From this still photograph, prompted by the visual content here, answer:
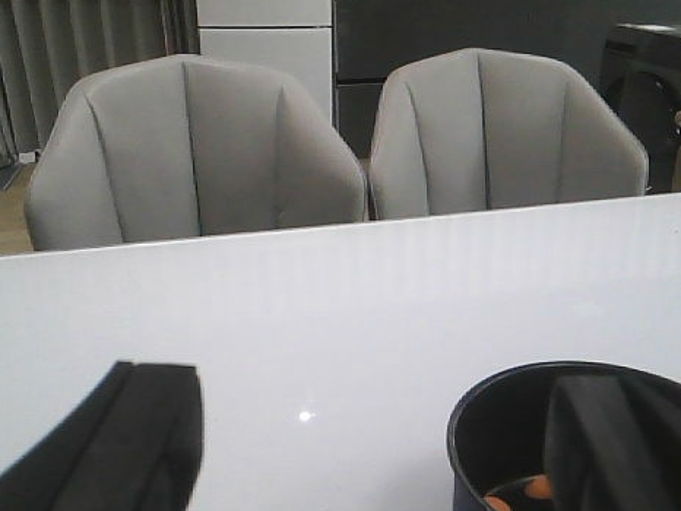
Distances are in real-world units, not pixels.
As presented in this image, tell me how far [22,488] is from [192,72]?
114.8cm

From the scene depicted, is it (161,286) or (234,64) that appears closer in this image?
(161,286)

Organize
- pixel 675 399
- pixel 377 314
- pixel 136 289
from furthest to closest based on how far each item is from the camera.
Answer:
1. pixel 136 289
2. pixel 377 314
3. pixel 675 399

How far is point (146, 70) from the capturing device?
1.14m

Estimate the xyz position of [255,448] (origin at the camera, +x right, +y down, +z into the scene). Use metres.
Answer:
(-0.061, 0.138, 0.517)

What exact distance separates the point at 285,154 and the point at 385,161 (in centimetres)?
15.8

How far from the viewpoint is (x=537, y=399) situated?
45.2cm

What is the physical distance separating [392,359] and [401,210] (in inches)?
21.89

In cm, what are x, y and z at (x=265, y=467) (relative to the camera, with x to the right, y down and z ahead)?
(-5.1, 14.6, 49.8)

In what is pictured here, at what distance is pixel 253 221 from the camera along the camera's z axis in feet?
3.86

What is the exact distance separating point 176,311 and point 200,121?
0.52m

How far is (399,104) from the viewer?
46.89 inches

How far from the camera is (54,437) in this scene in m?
0.09

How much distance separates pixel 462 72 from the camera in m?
1.25

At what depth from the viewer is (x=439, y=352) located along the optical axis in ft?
2.08

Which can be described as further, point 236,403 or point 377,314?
point 377,314

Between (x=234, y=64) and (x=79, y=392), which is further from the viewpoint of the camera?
(x=234, y=64)

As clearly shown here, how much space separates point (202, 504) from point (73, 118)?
766 millimetres

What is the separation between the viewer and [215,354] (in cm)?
64.1

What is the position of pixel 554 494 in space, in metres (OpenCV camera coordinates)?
(0.031, 0.035, 0.104)

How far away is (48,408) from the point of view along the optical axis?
0.57m

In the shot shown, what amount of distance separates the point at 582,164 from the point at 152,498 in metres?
1.23

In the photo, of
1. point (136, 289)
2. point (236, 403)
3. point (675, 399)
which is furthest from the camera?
point (136, 289)
